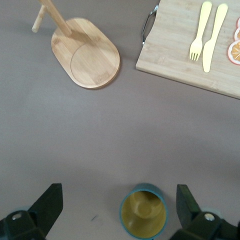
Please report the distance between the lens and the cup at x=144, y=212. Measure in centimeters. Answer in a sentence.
That's 39.0 cm.
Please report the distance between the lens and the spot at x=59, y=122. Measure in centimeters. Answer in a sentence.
That's 49.1 cm.
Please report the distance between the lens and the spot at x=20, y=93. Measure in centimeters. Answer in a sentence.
That's 52.9 cm.
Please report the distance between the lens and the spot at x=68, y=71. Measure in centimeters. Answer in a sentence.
That's 50.1 cm.
